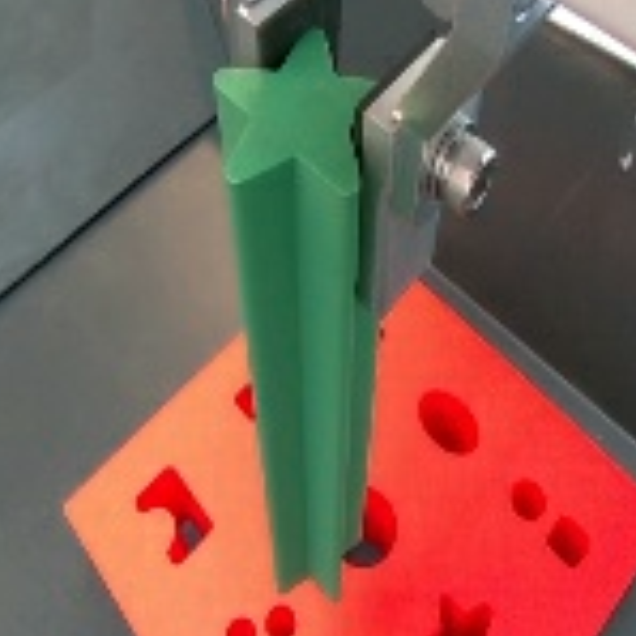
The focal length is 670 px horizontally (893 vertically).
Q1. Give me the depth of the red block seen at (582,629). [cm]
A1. 32.0 centimetres

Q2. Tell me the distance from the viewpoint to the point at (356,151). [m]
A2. 0.123 metres

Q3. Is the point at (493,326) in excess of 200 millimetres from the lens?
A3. Yep

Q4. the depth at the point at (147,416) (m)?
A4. 0.451 metres

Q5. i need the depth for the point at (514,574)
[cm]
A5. 33.5 centimetres

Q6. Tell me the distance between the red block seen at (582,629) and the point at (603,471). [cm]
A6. 7.0 centimetres

